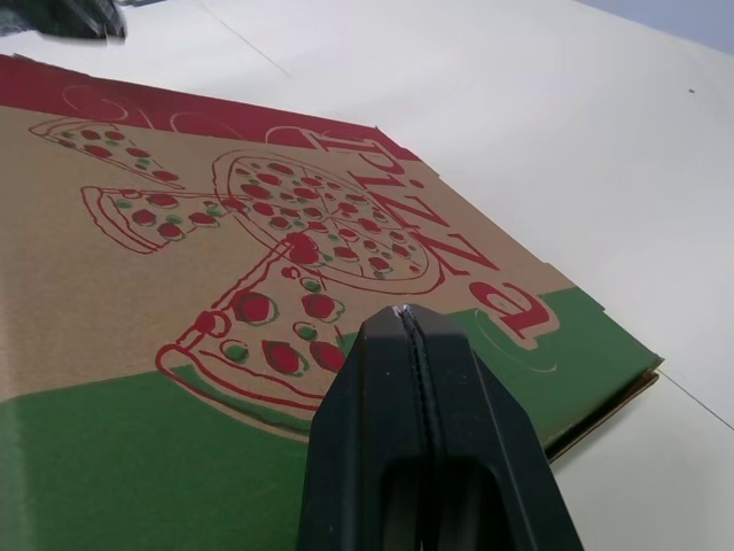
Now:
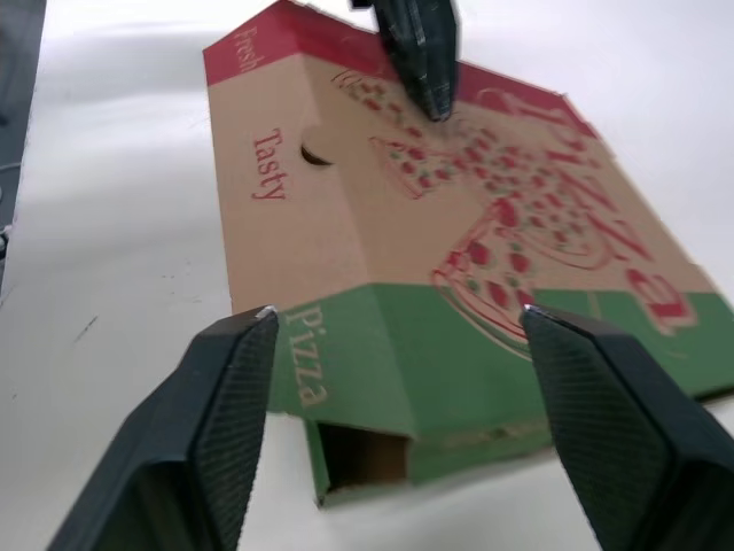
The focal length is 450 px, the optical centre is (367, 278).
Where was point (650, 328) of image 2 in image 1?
[509, 346]
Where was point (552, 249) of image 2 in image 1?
[368, 279]
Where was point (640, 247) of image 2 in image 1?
[482, 257]
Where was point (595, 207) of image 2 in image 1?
[423, 225]
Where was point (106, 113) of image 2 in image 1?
out of view
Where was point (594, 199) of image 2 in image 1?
[421, 217]
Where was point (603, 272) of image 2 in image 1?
[440, 293]
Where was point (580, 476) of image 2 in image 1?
on the gripper
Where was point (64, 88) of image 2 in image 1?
out of view
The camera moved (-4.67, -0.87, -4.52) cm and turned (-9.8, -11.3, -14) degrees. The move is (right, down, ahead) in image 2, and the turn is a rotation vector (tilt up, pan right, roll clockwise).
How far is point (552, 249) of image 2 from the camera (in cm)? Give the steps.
Match in image 1: (368, 279)
Lens distortion: small
Without the rotation = (368, 279) rotated by (9.8, 11.3, 14) degrees = (467, 212)
Disparity in x = 467 − 552 = -85 px
Pixels from centre = 467 − 367 = 100 px
Depth = (focal length × move right − pixels from centre × move ahead) ÷ disparity = (450 × (-4.67) − 100 × (-4.52)) ÷ (-85) = (-2101.5 − (-452)) ÷ (-85) = -1649.5 ÷ (-85) = 19.4 cm
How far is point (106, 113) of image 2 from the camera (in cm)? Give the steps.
Match in image 1: out of view, so can't triangulate
Depth ≈ 30.7 cm
